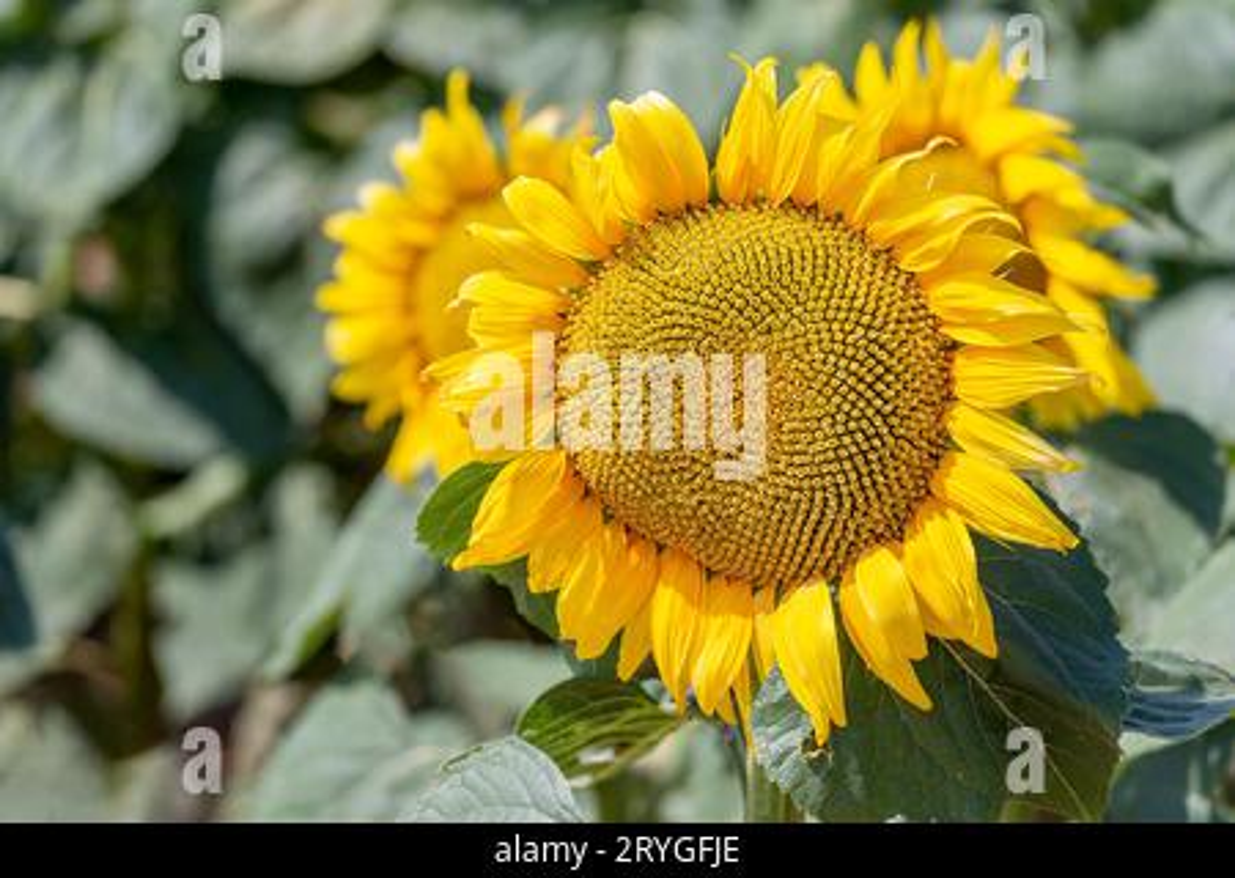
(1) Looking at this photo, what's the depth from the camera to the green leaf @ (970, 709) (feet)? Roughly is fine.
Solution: 4
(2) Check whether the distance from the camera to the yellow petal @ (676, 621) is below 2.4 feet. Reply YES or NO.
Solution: NO
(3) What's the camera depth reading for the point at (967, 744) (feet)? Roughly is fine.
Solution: 4
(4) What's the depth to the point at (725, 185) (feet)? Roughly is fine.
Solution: 4
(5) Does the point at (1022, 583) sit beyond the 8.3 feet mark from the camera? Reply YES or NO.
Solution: NO
